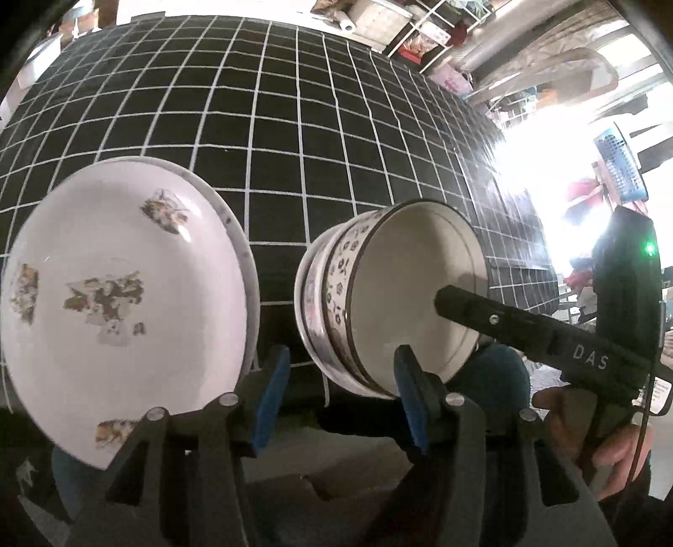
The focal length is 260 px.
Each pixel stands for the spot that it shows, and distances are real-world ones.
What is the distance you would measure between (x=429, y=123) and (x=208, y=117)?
291mm

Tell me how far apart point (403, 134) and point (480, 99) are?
2.129 metres

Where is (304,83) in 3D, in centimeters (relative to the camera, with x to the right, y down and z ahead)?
(-3.7, -20.4, 20.3)

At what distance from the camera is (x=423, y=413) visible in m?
0.068

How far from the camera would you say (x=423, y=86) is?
0.345m

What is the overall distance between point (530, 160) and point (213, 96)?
7.349ft

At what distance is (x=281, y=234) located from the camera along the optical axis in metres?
0.155

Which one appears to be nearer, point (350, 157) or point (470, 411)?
point (470, 411)

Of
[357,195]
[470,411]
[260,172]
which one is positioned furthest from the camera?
[357,195]

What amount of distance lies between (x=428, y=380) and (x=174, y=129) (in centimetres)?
21.4

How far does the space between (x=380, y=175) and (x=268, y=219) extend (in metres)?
0.113

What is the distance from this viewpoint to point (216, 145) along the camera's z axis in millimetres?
146

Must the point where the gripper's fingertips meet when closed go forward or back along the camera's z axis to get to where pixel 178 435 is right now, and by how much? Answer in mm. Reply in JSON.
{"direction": "back", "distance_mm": 76}

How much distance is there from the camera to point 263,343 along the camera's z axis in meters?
0.136

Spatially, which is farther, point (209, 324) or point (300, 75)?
point (300, 75)

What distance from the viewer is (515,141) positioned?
1.496m

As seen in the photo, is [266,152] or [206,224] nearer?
[206,224]

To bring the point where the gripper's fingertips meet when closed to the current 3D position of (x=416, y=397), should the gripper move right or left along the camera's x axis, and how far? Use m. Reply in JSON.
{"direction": "right", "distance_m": 0.025}

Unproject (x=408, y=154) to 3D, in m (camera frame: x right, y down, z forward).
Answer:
(0.073, -0.139, 0.246)

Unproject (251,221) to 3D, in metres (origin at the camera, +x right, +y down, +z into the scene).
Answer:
(-0.055, -0.038, 0.148)

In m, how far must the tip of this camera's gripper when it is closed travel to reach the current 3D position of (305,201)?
0.101

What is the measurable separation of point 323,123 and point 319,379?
206mm

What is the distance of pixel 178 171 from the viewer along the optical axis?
0.361 ft

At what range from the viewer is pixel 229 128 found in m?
0.154

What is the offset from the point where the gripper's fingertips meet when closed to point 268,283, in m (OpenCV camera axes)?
(-0.041, -0.034, 0.015)

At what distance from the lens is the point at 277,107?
0.588 ft

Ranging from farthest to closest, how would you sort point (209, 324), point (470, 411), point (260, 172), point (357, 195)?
point (357, 195)
point (260, 172)
point (209, 324)
point (470, 411)
